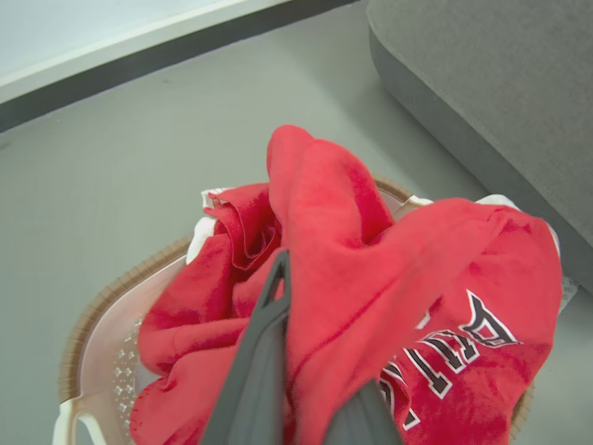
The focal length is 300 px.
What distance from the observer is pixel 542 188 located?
335 millimetres

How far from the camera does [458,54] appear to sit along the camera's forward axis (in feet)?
1.123

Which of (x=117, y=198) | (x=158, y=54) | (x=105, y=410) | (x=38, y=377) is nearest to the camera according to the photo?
(x=105, y=410)

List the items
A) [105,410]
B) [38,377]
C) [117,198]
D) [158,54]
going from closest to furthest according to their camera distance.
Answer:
[105,410]
[38,377]
[117,198]
[158,54]

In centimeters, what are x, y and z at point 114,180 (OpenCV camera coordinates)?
(-26.5, -6.1, 43.4)

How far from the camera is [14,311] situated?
1.133 ft

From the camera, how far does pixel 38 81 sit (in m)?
0.418

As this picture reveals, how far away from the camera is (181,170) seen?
45.0 cm

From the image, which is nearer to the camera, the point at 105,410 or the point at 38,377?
the point at 105,410

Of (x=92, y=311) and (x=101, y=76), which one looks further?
(x=101, y=76)

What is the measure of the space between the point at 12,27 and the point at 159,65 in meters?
0.199

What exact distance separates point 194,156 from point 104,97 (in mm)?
196

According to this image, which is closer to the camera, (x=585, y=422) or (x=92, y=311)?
(x=92, y=311)

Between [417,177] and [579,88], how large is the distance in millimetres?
226

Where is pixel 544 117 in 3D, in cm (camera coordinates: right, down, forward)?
(24.7, -10.5, 29.8)

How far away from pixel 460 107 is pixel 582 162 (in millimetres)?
141

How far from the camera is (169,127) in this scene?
0.481 m

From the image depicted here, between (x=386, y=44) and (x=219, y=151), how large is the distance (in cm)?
28.1

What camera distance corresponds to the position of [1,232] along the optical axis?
38.6 centimetres

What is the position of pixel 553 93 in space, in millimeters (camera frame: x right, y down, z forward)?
(243, -122, 282)

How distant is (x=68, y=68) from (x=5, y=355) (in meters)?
0.396

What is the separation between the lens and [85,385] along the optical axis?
19.1cm

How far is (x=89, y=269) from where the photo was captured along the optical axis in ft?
1.232
